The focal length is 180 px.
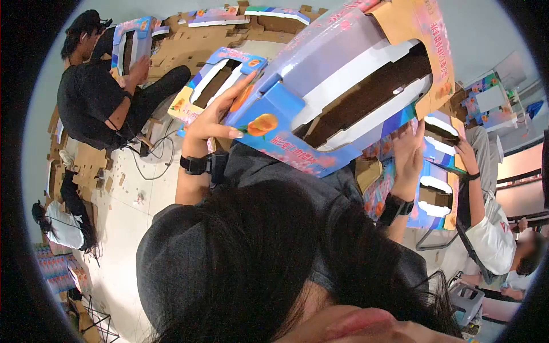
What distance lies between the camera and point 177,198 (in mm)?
309

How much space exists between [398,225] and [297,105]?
34.2 centimetres

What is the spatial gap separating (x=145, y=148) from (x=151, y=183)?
0.743 ft

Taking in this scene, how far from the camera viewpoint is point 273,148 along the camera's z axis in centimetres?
31.3

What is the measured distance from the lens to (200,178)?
318mm

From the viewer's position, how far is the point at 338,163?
1.210 ft

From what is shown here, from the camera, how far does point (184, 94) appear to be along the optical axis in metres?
0.542

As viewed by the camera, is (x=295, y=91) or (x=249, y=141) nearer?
(x=295, y=91)

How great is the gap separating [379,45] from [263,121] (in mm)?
203

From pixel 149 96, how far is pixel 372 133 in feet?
4.220

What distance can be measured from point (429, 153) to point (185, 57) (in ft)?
5.175

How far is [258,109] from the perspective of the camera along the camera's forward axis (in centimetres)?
23.5

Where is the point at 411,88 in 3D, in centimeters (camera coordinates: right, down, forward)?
(20.9, -13.7, 22.0)

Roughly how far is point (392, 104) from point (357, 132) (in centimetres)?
8.5

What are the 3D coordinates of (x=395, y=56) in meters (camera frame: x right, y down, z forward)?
(0.151, -0.159, 0.174)

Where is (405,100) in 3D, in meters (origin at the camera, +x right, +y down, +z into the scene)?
(0.207, -0.123, 0.241)

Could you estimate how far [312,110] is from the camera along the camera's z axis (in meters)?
0.254

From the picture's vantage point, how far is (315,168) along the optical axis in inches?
14.92

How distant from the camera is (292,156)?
33.7 cm
